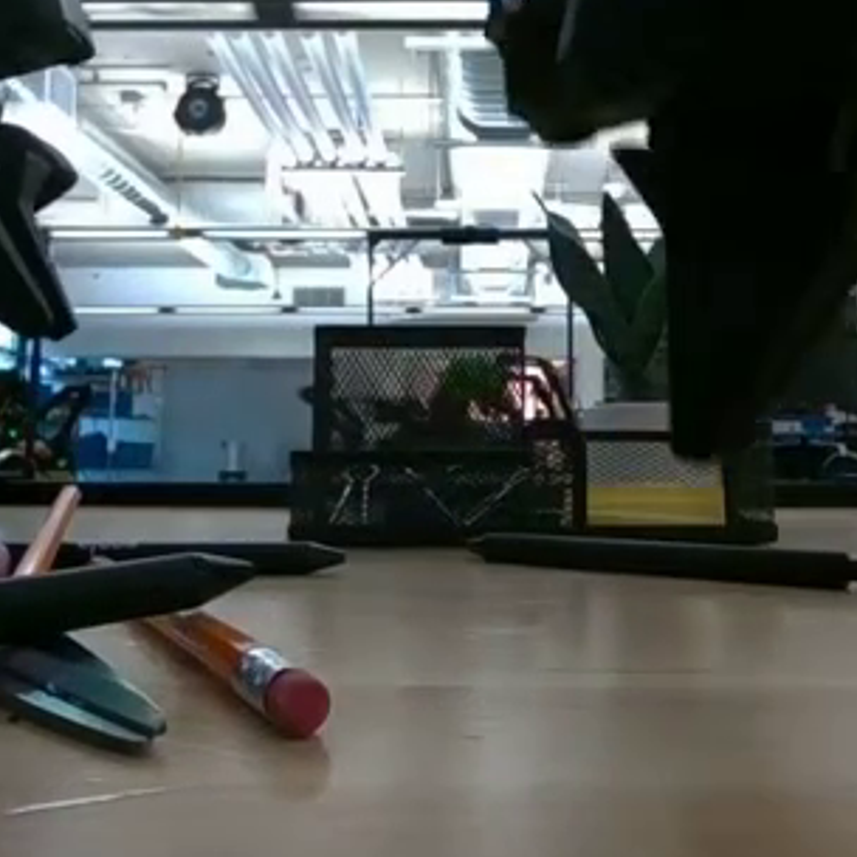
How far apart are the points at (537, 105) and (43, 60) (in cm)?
21.7
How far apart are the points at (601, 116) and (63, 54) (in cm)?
22.4
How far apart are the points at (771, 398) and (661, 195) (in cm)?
7.8
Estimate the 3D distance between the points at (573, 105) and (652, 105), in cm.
2.5
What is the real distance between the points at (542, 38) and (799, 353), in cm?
11.4
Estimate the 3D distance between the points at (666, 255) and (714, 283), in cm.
1.3
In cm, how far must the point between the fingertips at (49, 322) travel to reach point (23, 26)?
10.8
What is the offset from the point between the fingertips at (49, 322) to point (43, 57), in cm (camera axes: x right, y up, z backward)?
-1.3, 10.6, -2.2
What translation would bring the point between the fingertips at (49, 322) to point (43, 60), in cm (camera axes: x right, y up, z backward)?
-1.4, 10.5, -2.4
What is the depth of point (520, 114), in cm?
27.2
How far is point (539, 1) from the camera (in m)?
0.235
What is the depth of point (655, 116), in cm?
28.6
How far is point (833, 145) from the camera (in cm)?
19.5
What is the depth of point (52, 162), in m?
0.403
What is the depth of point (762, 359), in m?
0.219
